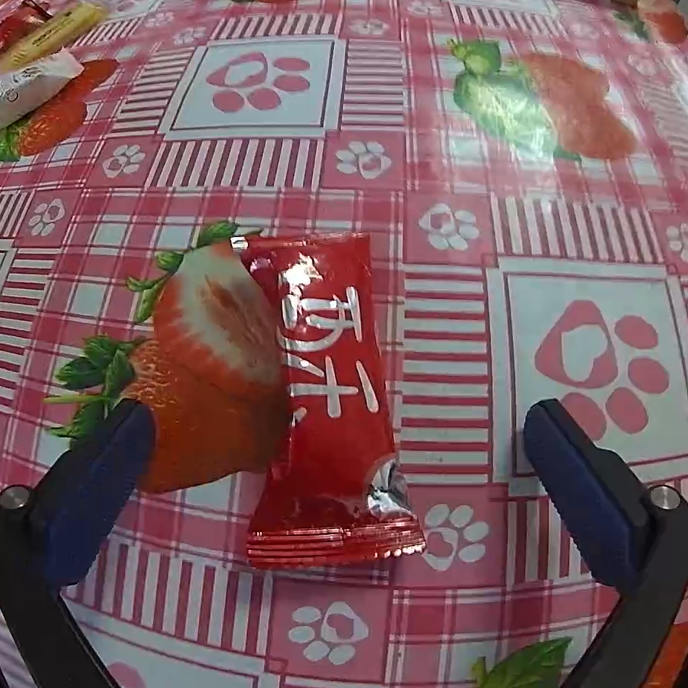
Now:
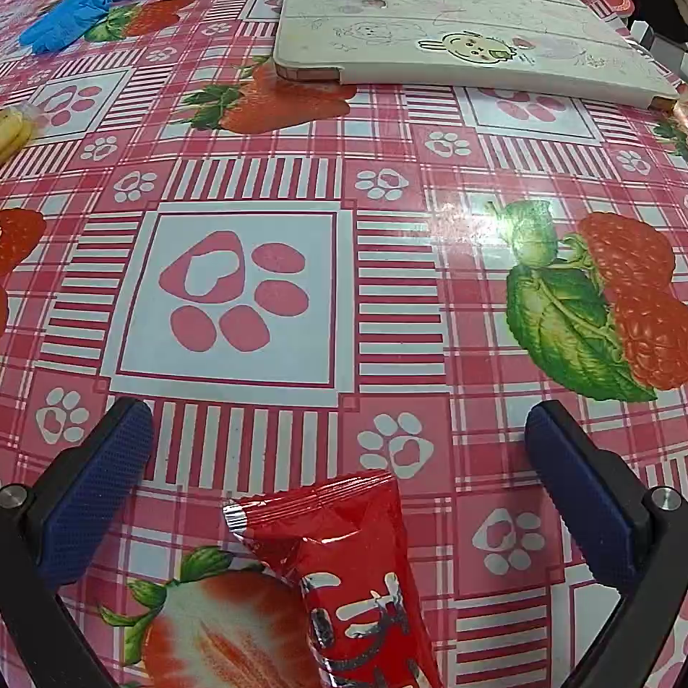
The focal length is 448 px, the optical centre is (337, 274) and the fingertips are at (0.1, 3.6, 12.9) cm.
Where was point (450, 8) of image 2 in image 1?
out of view
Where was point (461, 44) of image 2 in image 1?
out of view
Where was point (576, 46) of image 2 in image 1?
out of view
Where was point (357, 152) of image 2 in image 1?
[354, 11]
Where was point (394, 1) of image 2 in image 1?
out of view
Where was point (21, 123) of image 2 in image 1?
[93, 8]
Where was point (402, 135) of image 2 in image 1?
[389, 3]
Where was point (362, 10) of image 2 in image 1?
out of view
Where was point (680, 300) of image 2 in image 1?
[612, 112]
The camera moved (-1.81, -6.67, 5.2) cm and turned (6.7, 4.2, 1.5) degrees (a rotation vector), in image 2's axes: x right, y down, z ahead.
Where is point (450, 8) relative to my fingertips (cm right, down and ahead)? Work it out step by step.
Same point in image 1: out of view, so can't triangulate
Depth by eye ≈ 24.7 cm
Right of the camera ≈ 7.3 cm
Down from the camera ≈ -17.3 cm
From the fingertips = (right, down, depth) - fingertips = (7.3, -17.3, 24.7) - (0.1, 3.6, 12.9) = (7.2, -20.9, 11.8) cm
If I closed now, would that point be between the fingertips? no
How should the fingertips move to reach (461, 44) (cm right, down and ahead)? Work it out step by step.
Same point in image 1: out of view, so can't triangulate
Depth by eye ≈ 21.2 cm
Right of the camera ≈ 6.7 cm
Down from the camera ≈ -12.4 cm
From the fingertips = (right, down, depth) - fingertips = (6.7, -12.4, 21.2) - (0.1, 3.6, 12.9) = (6.6, -16.0, 8.3) cm
If I closed now, would that point be between the fingertips? no
